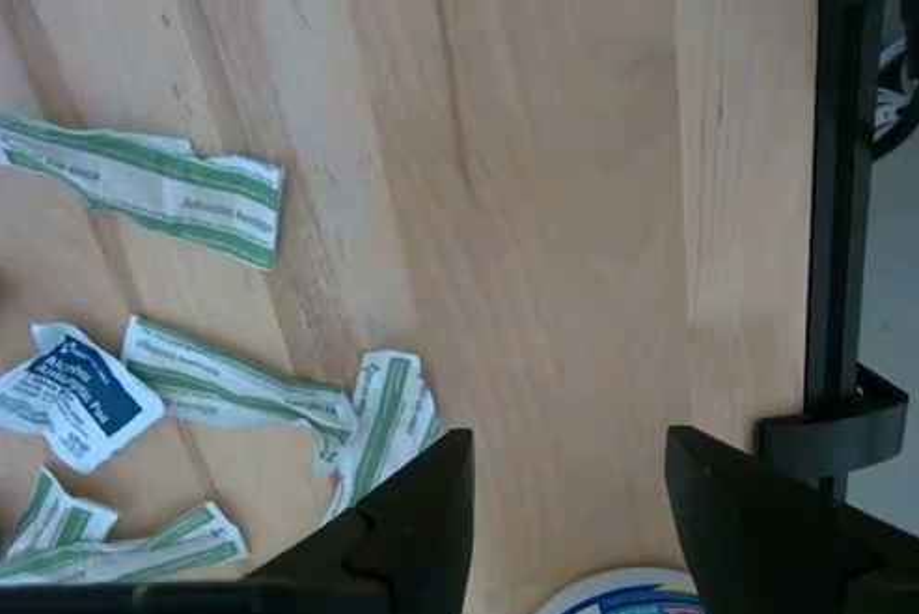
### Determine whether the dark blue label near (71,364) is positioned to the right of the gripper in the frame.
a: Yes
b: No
b

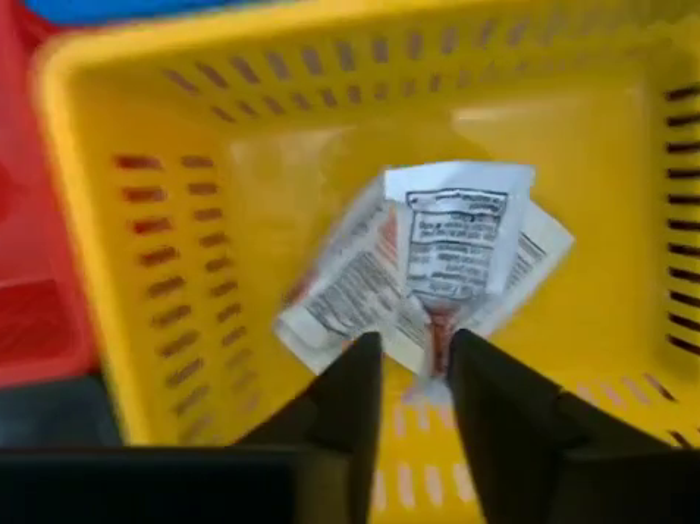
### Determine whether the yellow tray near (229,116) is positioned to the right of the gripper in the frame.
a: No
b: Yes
a

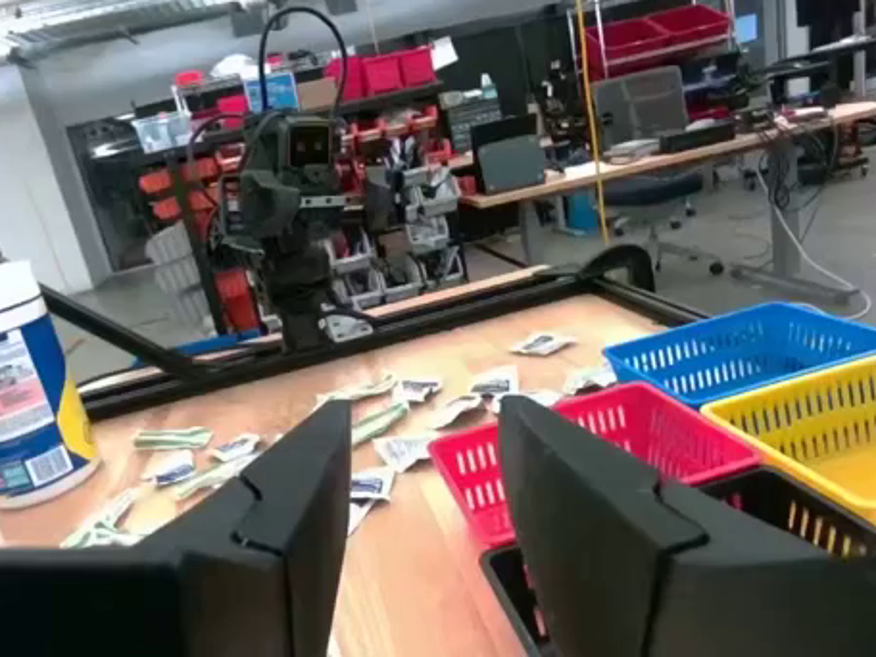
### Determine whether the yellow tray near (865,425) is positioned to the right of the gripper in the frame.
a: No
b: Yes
b

